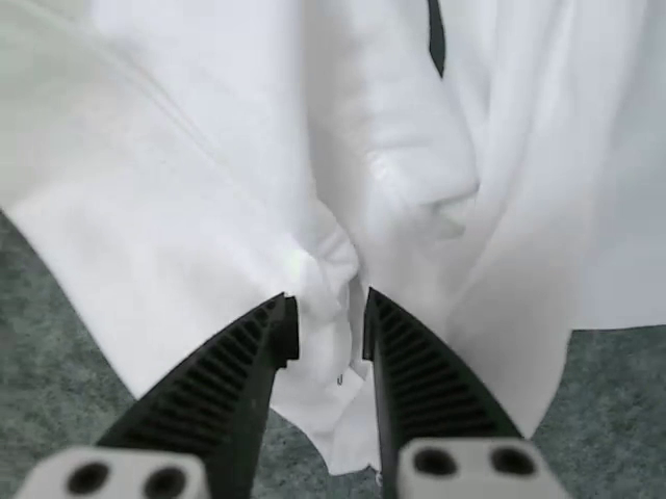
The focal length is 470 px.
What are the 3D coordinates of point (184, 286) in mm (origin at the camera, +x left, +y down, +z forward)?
(44, 13, 147)

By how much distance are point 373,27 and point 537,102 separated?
44 mm

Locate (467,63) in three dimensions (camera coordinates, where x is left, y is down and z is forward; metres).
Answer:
(-0.034, -0.044, 0.116)

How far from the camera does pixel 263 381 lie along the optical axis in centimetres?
10.8

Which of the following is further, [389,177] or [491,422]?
[389,177]

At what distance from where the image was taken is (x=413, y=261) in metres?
0.137

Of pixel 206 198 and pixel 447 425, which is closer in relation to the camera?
pixel 447 425

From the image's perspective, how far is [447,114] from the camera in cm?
12.0

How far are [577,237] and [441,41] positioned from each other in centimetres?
6.3

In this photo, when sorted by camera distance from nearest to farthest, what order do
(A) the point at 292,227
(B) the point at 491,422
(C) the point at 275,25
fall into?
(B) the point at 491,422 → (C) the point at 275,25 → (A) the point at 292,227

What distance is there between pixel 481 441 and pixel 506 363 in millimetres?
68

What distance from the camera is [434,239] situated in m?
0.135

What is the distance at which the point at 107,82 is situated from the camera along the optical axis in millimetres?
125

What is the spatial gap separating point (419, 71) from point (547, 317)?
3.06 inches

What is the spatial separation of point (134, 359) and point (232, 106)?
0.089 metres

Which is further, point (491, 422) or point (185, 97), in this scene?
point (185, 97)

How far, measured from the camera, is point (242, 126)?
0.124 metres

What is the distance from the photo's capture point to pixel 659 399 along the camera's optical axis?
166mm

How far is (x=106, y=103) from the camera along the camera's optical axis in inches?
5.03

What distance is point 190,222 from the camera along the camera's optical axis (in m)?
0.141

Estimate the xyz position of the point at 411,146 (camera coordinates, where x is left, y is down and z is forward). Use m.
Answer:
(-0.022, -0.026, 0.125)

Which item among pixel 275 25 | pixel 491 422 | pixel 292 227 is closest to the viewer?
pixel 491 422
